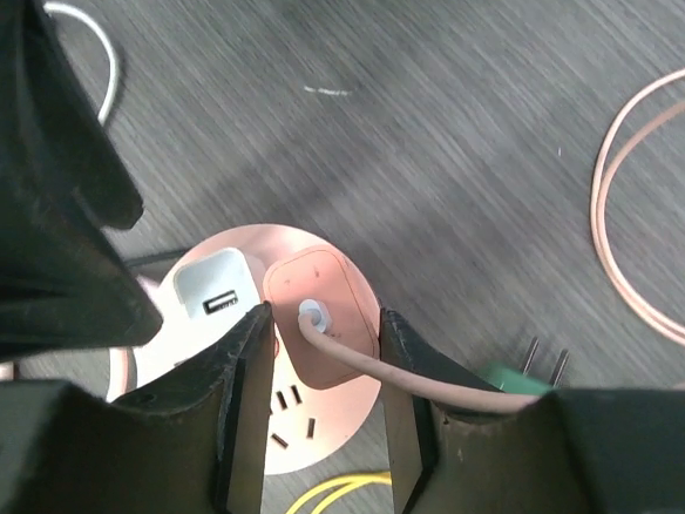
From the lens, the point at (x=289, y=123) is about 224 millimeters away.
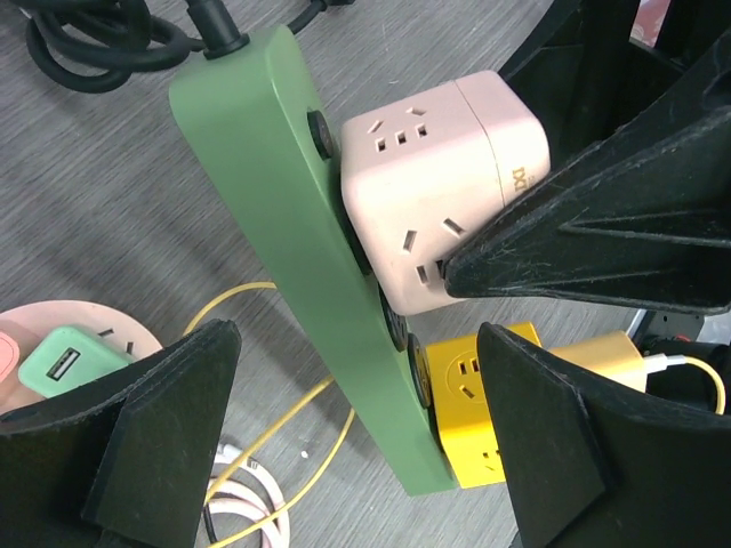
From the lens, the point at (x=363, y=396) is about 192 millimeters away.
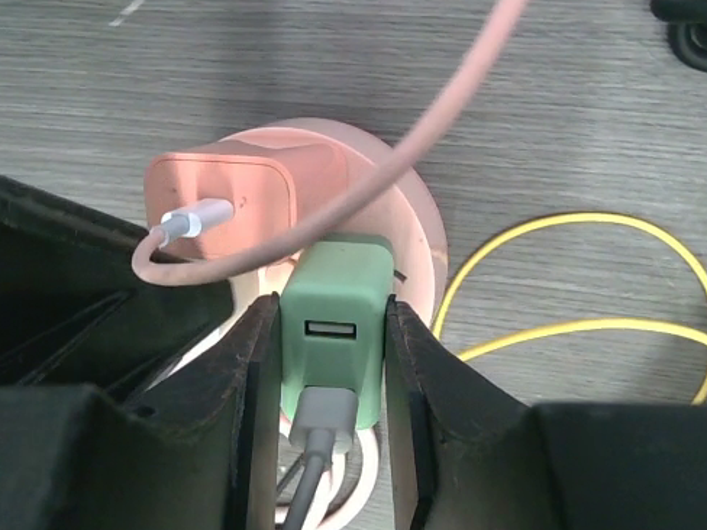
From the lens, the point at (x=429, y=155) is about 218 millimeters away.
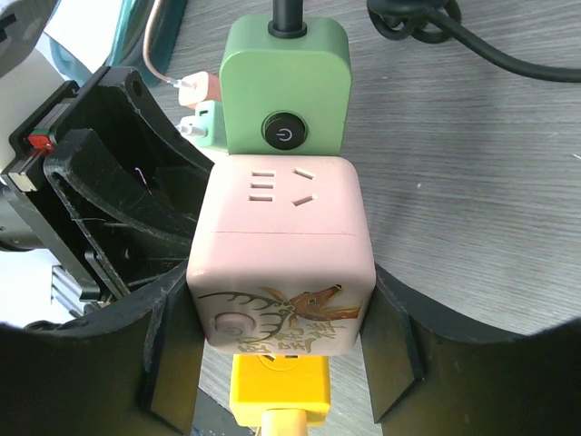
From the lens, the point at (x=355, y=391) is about 305 millimeters away.
